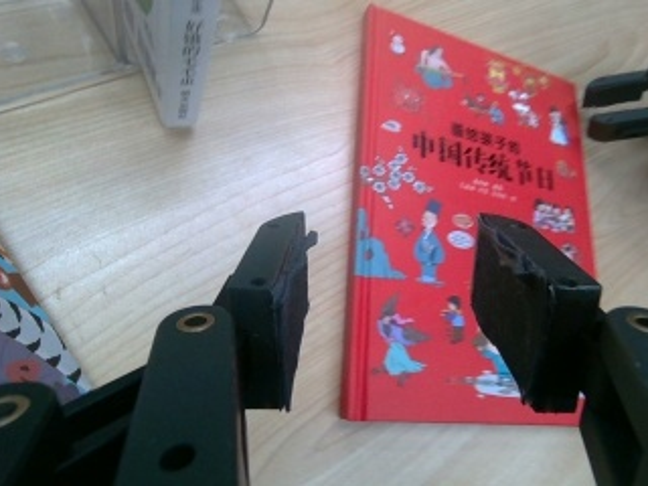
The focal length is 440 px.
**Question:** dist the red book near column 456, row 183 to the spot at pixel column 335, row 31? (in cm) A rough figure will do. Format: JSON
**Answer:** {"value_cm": 12}

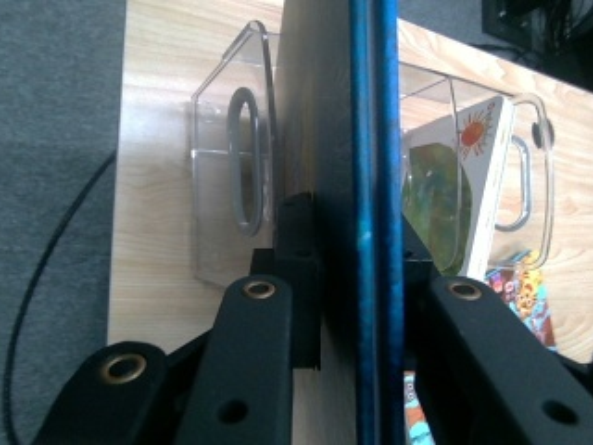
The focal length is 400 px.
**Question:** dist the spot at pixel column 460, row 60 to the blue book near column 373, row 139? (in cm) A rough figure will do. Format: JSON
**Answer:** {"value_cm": 49}

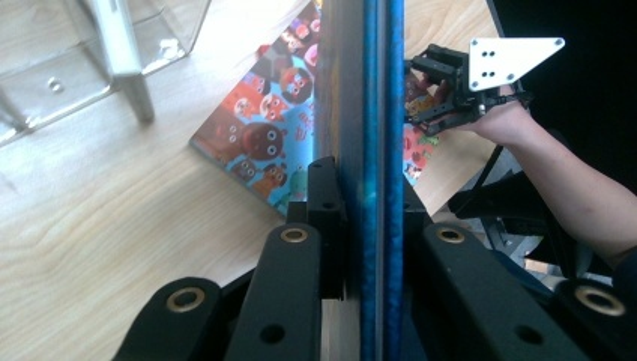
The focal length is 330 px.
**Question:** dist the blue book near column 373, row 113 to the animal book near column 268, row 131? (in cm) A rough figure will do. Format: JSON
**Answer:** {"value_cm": 29}

